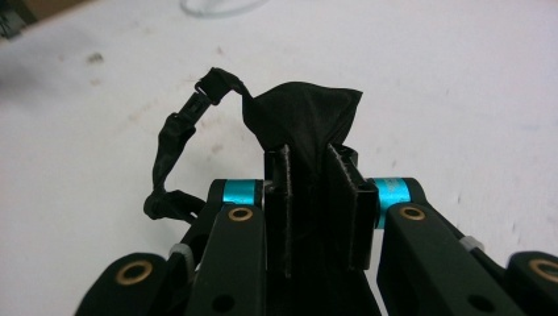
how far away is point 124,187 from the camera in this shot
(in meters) 0.21 m from the camera.
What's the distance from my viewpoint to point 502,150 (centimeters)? Point 502,150 sits about 19 cm away.
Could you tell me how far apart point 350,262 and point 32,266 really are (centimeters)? That's roughly 20 cm.
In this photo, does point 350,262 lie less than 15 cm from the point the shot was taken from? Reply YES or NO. YES
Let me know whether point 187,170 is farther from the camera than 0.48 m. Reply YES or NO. NO
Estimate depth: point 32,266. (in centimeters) Somewhere near 18 cm.
